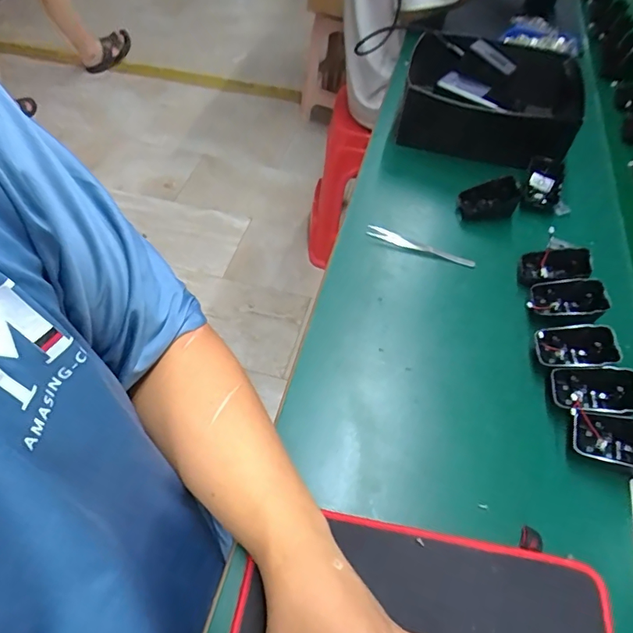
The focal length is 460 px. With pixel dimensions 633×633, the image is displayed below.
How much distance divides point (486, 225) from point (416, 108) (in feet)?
0.624

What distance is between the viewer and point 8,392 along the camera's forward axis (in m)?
0.209

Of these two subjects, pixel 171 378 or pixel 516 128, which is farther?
pixel 516 128

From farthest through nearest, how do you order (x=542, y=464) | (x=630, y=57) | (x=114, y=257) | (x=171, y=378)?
(x=630, y=57), (x=542, y=464), (x=171, y=378), (x=114, y=257)

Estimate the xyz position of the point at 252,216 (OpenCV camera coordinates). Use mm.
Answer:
(-215, -336, 1539)

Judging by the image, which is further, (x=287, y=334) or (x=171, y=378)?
(x=287, y=334)

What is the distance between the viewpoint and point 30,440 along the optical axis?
217 millimetres

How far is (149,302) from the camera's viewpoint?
13.64 inches

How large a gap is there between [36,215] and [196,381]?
0.173 m

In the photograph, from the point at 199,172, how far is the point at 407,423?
1.410 meters

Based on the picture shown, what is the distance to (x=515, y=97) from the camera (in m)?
0.679

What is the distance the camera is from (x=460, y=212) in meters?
0.581

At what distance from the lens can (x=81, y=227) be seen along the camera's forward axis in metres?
0.277

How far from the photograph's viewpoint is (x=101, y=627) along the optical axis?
9.70 inches

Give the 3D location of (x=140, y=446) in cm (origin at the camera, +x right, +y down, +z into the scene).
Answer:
(-11.6, 8.6, 30.2)

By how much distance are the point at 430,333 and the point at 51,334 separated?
355 millimetres

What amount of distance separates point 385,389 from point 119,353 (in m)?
0.244

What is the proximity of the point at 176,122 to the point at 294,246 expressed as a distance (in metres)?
0.727

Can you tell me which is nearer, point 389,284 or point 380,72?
point 389,284

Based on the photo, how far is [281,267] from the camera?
4.669 ft

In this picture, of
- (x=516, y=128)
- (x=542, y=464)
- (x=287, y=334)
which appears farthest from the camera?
(x=287, y=334)

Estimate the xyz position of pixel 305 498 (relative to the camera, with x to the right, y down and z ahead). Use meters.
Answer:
(-0.008, 0.136, 0.342)

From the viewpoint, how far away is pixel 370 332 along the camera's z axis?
48.2 cm
